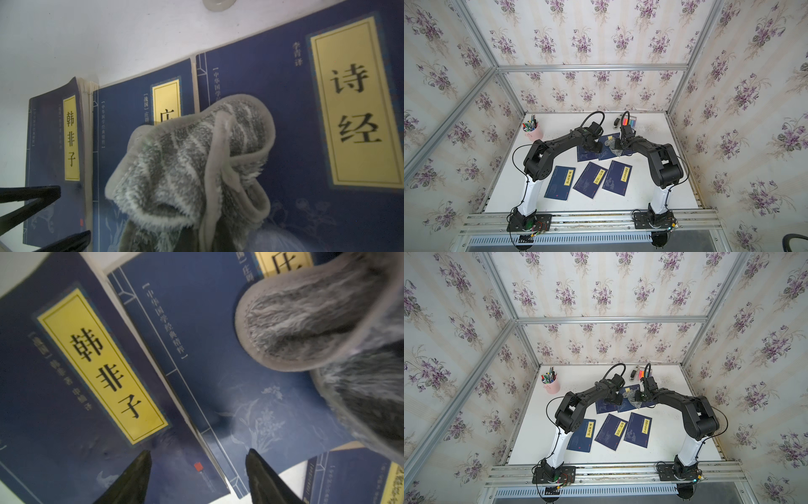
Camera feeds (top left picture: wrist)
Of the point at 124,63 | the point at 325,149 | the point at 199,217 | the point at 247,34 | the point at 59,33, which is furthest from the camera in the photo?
the point at 59,33

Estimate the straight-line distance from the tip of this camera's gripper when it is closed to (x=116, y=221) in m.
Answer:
0.120

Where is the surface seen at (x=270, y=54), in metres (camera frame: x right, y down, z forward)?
(0.053, -0.050, 0.107)

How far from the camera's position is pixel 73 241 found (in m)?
0.126

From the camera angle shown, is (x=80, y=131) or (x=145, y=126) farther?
(x=80, y=131)

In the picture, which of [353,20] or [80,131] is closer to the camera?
[353,20]

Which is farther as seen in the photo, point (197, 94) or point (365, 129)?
point (197, 94)

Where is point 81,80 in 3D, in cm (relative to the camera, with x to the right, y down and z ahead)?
(-15.5, -5.4, 18.3)

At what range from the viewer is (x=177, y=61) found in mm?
144

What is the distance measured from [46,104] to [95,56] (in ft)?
0.337

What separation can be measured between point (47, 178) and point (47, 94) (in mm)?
109

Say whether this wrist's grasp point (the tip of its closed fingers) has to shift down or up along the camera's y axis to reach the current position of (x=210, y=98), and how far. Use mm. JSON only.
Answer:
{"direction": "up", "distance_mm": 72}

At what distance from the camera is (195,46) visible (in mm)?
141

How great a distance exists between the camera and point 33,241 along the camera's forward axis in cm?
19.5

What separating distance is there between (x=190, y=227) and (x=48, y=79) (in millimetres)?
282

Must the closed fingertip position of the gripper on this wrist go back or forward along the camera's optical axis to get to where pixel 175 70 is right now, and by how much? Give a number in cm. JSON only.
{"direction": "forward", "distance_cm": 4.2}

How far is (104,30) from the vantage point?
18.0cm

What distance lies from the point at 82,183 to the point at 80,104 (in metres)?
0.089

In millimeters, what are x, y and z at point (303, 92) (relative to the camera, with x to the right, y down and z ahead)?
(71, -21, 98)

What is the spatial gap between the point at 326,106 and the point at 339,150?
27 millimetres

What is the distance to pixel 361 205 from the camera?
0.276ft

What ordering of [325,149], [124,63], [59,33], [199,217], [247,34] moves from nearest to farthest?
[199,217] → [325,149] → [247,34] → [124,63] → [59,33]

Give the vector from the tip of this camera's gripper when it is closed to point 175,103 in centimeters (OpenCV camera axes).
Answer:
(-2.5, -7.0, 4.1)

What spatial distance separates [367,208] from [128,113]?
0.200 meters

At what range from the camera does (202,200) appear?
72mm

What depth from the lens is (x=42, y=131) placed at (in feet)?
0.658

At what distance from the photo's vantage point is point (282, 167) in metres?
0.101
